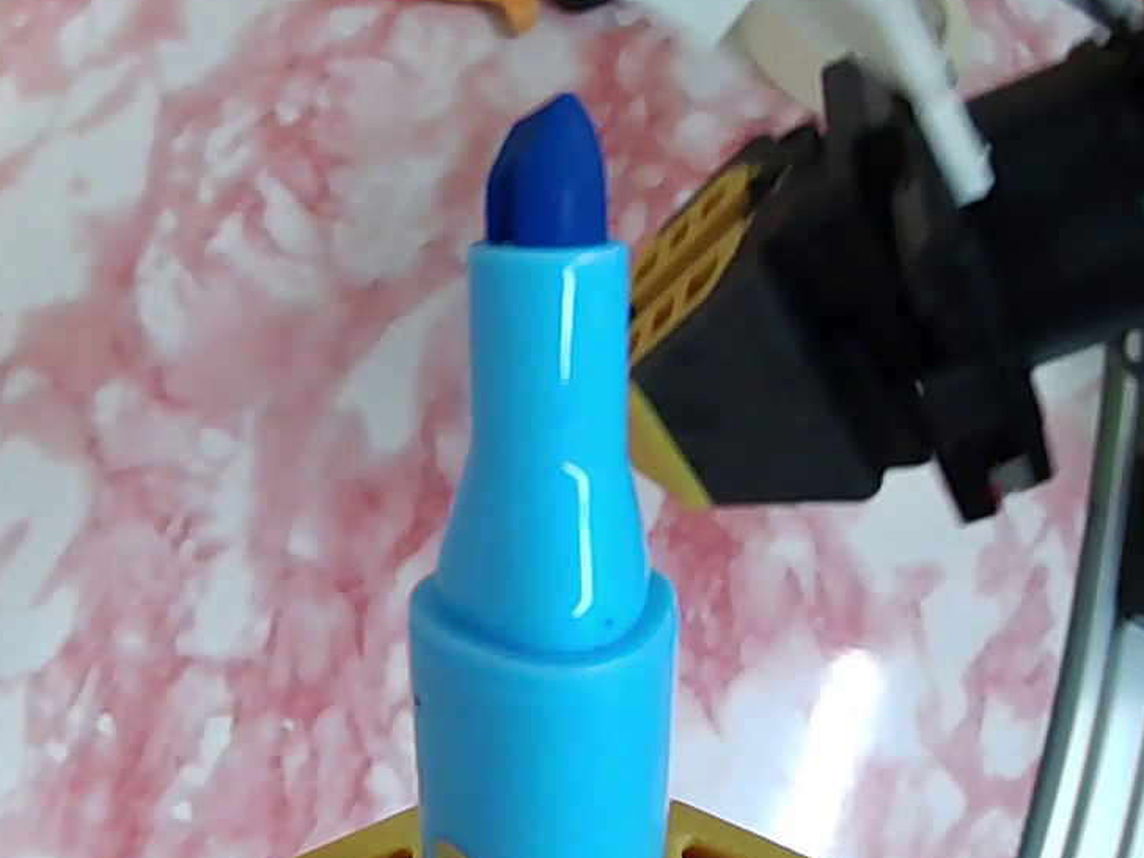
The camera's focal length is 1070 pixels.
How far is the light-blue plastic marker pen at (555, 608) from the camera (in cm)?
5.3
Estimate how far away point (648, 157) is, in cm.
44.2
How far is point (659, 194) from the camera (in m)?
0.434
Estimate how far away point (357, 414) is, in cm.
36.5
